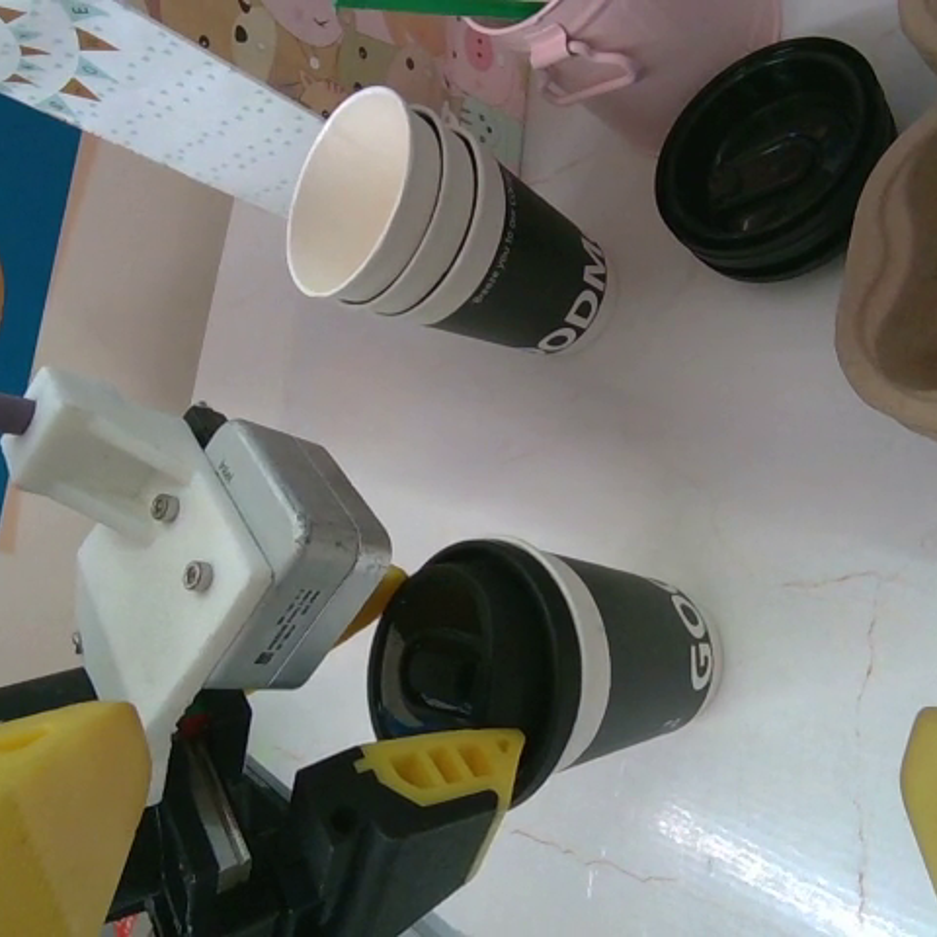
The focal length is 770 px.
Splitting the image with a vertical line between the black lid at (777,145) and the cup, is the black lid in the left or right part? right
Suppose someone nudged the black lid closer to the gripper. In the camera's view, would it shift right or left? left
Which is nearer to bumping into the bottom border of the picture: the cup or the black lid? the cup
Printing this photo line by line beginning at the top, would the black lid start printing later than the cup? no
